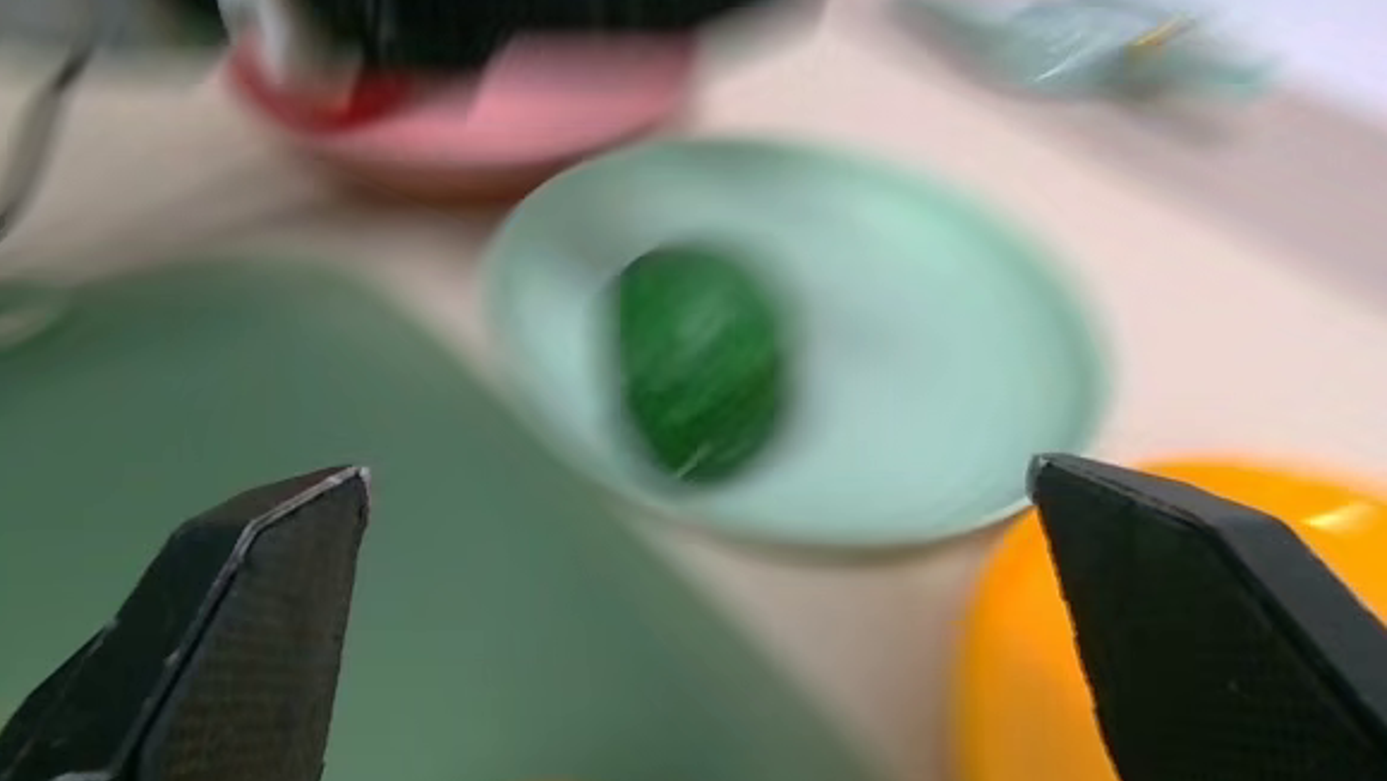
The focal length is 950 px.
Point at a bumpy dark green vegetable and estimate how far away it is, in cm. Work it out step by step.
Position in the image: (698, 322)
Opposite edges: (622, 374), (785, 351)
Span in the image = √((785 − 622)² + (374 − 351)²) = 165 px
Actual span ≈ 5.0 cm
Depth = focal length × actual span ÷ span in the image = 950 × 5.0 ÷ 165 = 28.8 cm
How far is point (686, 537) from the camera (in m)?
0.257
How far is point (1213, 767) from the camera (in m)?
0.071
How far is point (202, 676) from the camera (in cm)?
6.4
